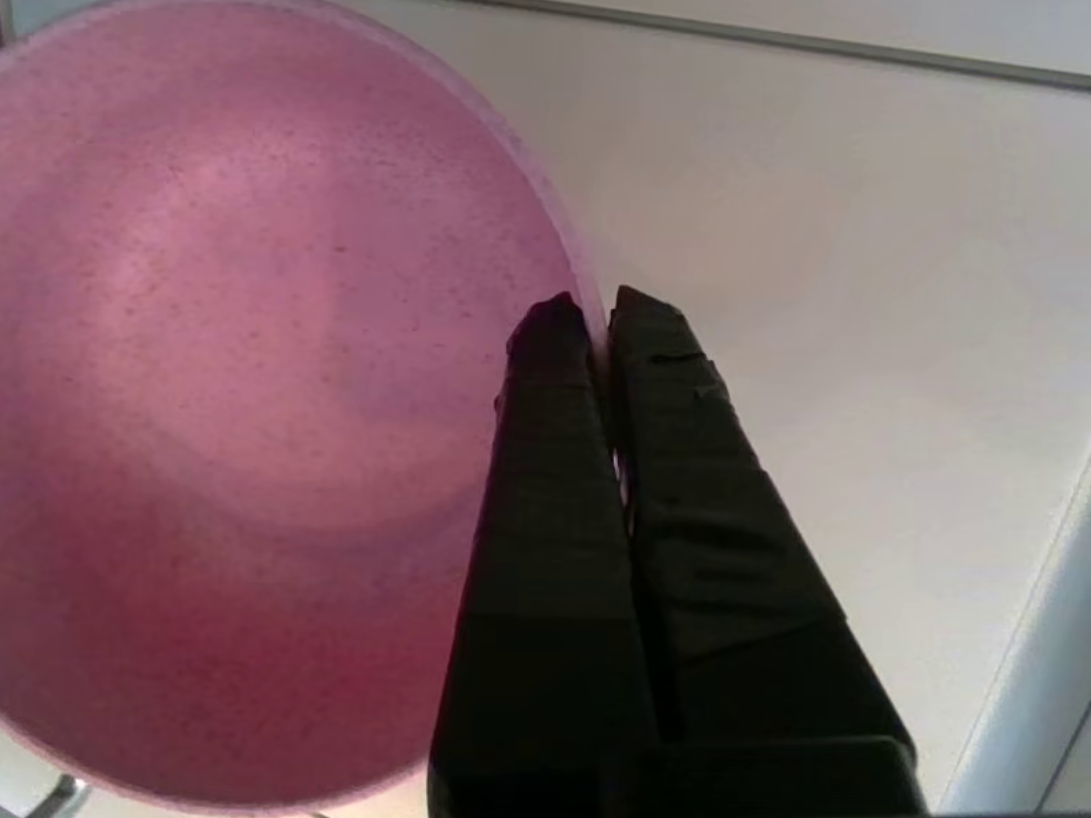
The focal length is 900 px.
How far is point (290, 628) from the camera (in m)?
0.181
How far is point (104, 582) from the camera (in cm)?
17.7
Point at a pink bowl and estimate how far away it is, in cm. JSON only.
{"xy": [186, 396], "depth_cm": 18.8}
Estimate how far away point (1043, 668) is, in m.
0.202
